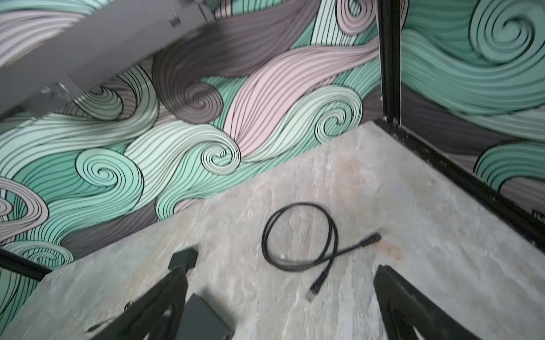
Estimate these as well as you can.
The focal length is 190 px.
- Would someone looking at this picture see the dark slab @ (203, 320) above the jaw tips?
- No.
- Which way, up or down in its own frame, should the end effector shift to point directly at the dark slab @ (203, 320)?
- In the end effector's frame, the vertical direction toward the dark slab @ (203, 320) is down.
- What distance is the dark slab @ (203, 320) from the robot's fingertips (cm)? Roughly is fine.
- The fingertips are 30 cm from the dark slab @ (203, 320).
